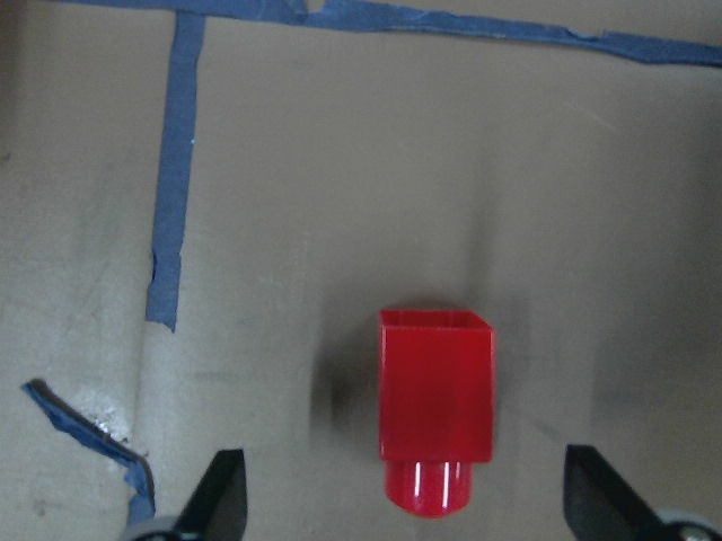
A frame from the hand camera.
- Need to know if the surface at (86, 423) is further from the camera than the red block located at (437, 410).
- Yes
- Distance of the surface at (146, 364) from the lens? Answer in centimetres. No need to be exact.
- 17cm
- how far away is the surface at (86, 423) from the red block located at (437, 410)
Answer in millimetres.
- 118mm
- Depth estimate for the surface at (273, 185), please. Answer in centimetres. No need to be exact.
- 17cm
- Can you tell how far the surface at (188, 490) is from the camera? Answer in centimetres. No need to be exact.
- 18cm
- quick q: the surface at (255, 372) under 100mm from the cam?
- No
